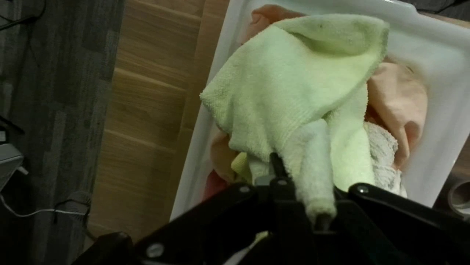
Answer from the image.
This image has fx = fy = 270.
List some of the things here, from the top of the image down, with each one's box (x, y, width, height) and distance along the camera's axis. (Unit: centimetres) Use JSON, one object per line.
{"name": "white plastic bin", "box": [171, 0, 299, 219], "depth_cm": 28.5}
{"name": "peach cloth", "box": [210, 4, 217, 179], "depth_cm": 29.3}

